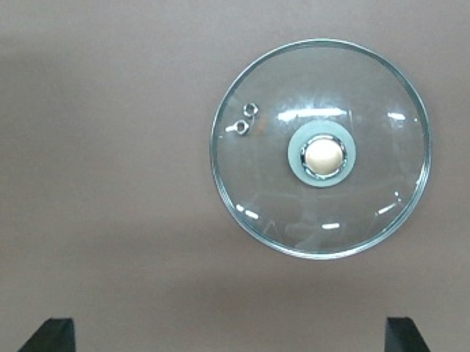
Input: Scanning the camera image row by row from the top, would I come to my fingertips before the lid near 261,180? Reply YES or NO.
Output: NO
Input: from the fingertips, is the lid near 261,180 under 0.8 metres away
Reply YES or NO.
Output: YES
